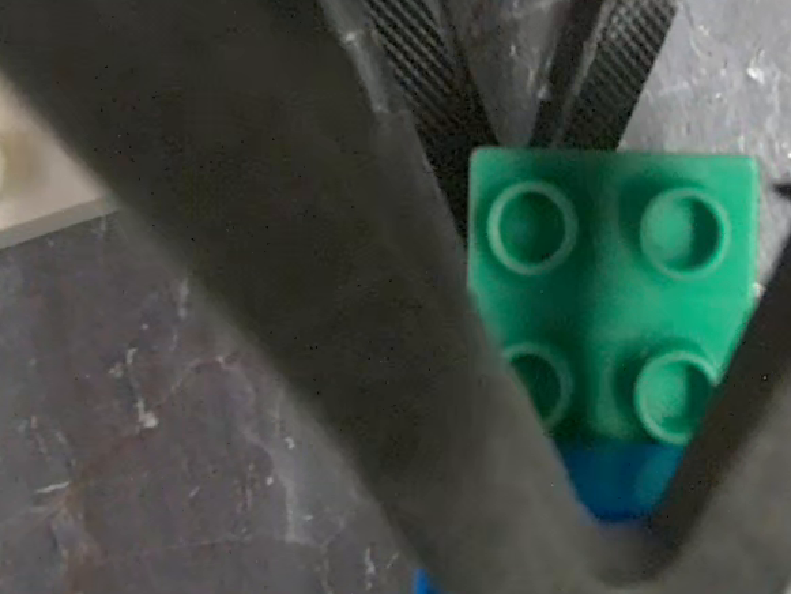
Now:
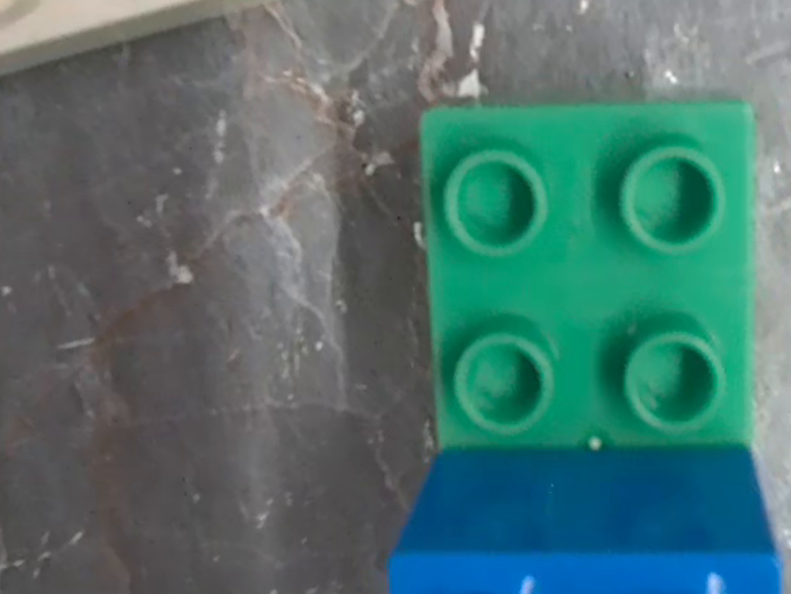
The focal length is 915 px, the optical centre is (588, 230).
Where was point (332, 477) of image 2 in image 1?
out of view
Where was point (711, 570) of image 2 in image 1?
moved
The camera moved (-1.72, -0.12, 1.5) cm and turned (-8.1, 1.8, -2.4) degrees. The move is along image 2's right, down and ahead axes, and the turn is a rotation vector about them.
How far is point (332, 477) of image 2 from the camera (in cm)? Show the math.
Match in image 1: out of view, so can't triangulate
Depth ≈ 13.4 cm
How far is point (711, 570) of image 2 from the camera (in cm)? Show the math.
Match in image 1: it moved, so can't triangulate
Depth ≈ 7.6 cm
